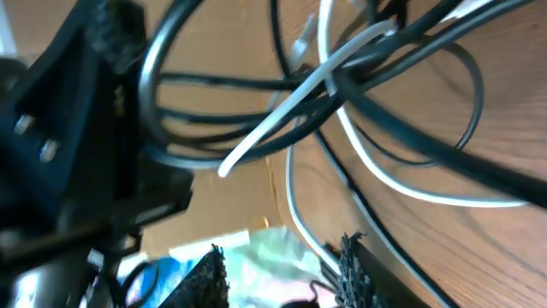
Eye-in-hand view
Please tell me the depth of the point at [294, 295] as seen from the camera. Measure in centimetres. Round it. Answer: It's about 106 cm away.
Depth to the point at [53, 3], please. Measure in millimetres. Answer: Roughly 794 mm.
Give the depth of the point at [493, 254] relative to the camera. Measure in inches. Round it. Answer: Somewhere near 11 in.
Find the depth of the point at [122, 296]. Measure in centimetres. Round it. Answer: Estimated at 18 cm.
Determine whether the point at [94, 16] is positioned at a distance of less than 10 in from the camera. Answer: yes
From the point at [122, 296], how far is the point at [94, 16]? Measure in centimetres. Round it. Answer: About 14 cm apart.
